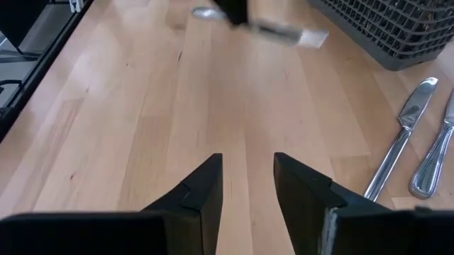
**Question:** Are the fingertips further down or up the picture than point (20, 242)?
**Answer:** up

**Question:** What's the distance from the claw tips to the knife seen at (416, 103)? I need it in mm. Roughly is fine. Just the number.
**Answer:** 297

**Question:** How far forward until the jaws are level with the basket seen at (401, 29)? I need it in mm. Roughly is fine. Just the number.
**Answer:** 220

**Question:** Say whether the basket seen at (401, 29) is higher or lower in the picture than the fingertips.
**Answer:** higher

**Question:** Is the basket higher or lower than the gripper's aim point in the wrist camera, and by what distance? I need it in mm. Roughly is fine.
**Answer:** up: 71

